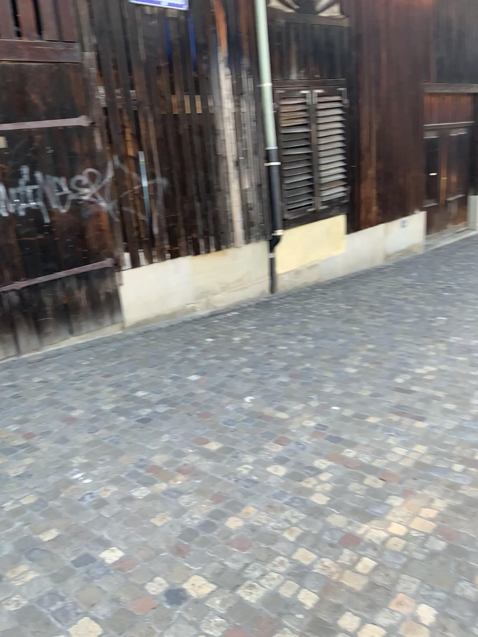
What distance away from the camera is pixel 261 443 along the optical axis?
3.30 metres

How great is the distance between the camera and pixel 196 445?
3.29m

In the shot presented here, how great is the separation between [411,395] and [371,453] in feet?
3.30

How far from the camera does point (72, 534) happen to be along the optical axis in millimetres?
2436

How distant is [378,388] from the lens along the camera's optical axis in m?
4.16

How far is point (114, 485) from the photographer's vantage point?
2.85 meters

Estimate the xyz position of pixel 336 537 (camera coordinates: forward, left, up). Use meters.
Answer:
(2.38, -0.43, -0.99)

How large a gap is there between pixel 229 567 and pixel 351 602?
507 mm

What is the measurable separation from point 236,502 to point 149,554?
0.54m

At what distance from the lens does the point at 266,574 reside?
2160mm

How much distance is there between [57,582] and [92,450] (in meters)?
1.16

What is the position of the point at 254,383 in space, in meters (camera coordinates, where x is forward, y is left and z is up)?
(4.32, -0.11, -0.54)

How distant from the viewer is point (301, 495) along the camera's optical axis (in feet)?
8.93

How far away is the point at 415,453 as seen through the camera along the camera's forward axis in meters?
3.12

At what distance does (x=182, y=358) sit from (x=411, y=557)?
10.1 ft

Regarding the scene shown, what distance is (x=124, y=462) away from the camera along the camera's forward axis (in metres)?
3.09

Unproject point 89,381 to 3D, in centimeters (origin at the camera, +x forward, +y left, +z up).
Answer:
(447, 127, -54)
